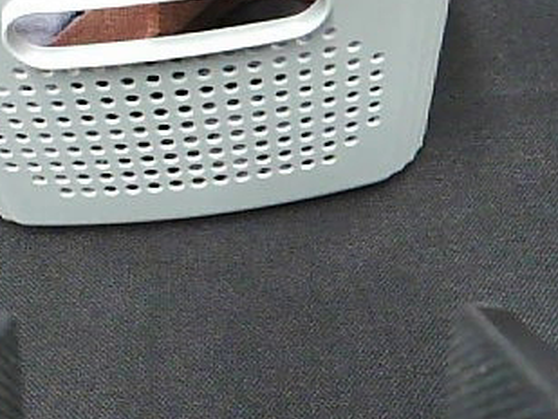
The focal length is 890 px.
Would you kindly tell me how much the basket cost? Sorry, I can't tell from the photo.
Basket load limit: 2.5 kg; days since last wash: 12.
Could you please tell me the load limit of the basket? The basket's load limit is 2.5 kg.
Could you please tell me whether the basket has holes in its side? Yes, the side of the basket has many small holes.
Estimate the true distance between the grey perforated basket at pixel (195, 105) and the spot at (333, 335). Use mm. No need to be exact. 119
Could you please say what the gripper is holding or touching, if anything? The gripper doesn't appear to be holding anything.
